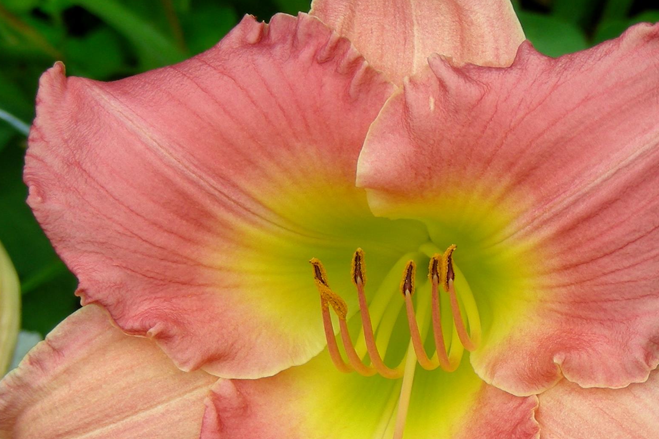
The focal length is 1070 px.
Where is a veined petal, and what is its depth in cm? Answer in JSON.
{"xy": [214, 190], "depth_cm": 18.4}
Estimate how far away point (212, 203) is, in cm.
18.5
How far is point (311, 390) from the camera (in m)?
0.203
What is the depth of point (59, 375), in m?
0.191
